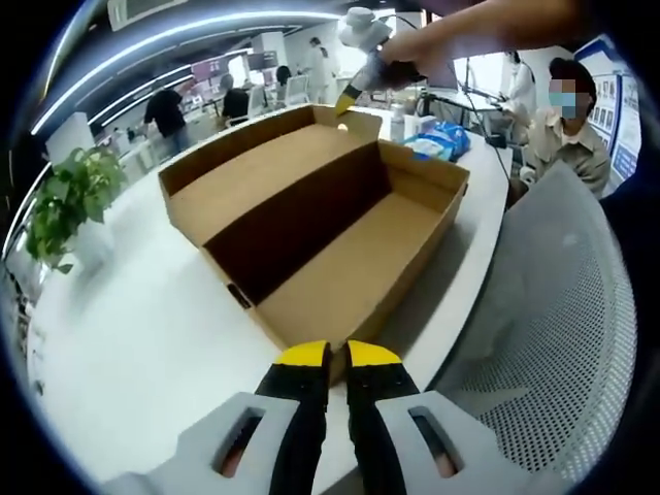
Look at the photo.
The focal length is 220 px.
How far off is pixel x=305, y=336 from whoever took this picture? 203 mm or so.
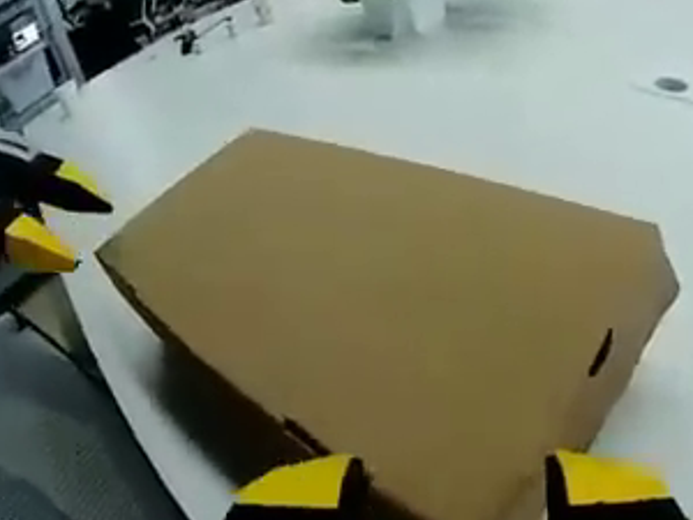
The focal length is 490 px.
How far off is pixel x=479, y=264 from whoever took this picture? 194 mm or so.
